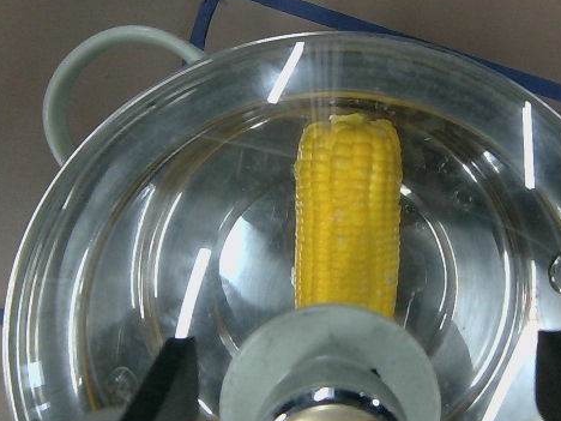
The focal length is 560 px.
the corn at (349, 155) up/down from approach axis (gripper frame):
4 cm up.
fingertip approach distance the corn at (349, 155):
9 cm.
